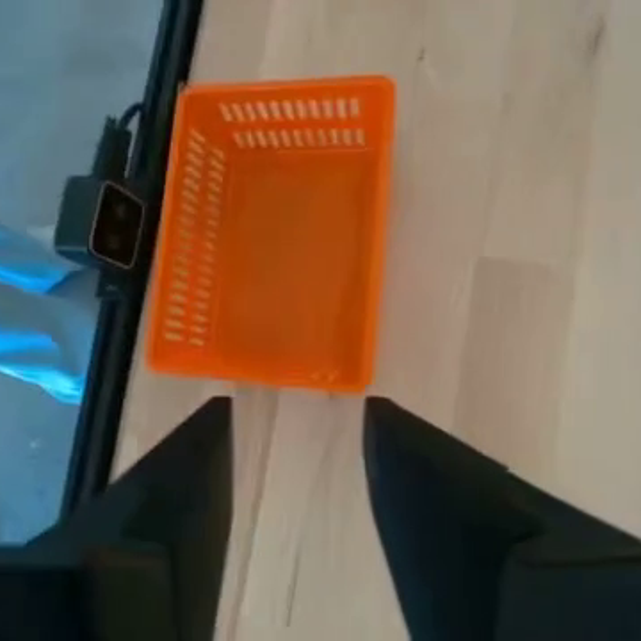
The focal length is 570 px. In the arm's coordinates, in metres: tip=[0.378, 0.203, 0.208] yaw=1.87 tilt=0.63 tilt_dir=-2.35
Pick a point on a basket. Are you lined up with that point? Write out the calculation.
Basket: at (276, 193)
Going straight down, the gripper lands at: (400, 421)
Error right in the picture ≈ -0.064 m
Error up in the picture ≈ 0.134 m
Picture right, in the arm's axes = (cos(yaw), sin(yaw)) = (cos(1.87), sin(1.87)) = (-0.295, 0.956)
Picture up, in the arm's axes = (-sin(yaw), cos(yaw)) = (-0.956, -0.295)
Move = error right × picture right + error up × picture up = -0.064 × (-0.295, 0.956) + 0.134 × (-0.956, -0.295) = (-0.109, -0.101) m
Goal = tip + move = (0.378, 0.203) + (-0.109, -0.101) = (0.269, 0.102) m
Distance to move = √((-0.109)² + (-0.101)²) = 0.149 m
Lined up (within 0.02 m)? 0.149 ≥ 0.02, so no
